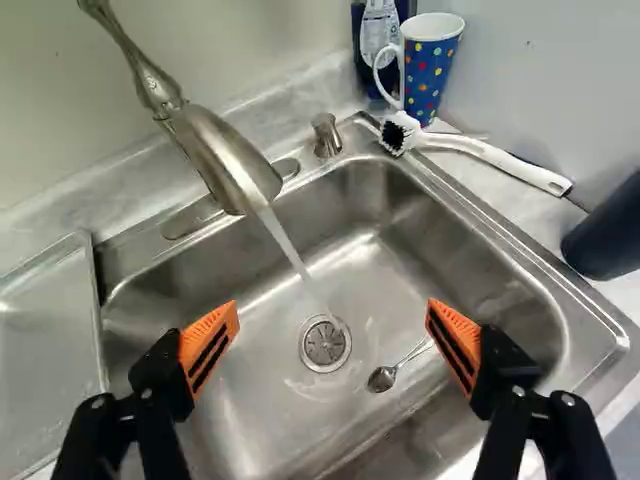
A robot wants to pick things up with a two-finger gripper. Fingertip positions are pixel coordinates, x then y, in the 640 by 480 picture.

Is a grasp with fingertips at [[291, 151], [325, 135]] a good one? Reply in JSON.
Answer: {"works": false, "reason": "finger_hits_object"}

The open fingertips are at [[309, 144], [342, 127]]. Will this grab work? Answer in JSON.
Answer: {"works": true}

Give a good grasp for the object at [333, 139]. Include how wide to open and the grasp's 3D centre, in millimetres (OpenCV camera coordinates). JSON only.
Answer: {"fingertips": [[309, 139], [343, 133]], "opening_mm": 62, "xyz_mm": [-5, -203, 428]}

